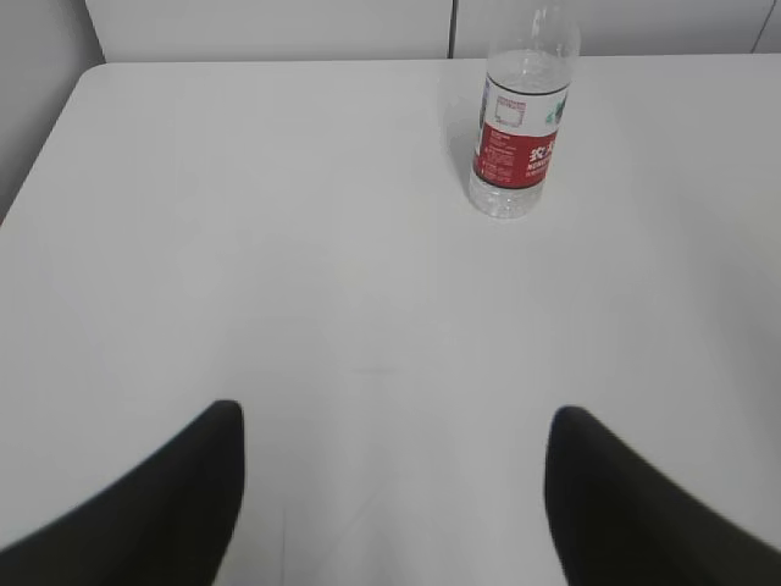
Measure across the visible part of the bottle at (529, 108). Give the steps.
Physical size ≈ 5.8 cm
Opposite edges: (482, 102), (561, 113)
Size in the image = √((561 − 482)² + (113 − 102)²) = 80 px
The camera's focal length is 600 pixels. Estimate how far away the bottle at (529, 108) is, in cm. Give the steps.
Depth = focal length × physical size / size in the image = 600 × 5.8 / 80 = 43.5 cm
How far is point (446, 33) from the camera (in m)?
0.703
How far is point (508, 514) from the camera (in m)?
0.337
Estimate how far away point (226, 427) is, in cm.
10.5
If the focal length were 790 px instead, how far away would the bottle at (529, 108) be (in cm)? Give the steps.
Depth = focal length × physical size / size in the image = 790 × 5.8 / 80 = 57.3 cm
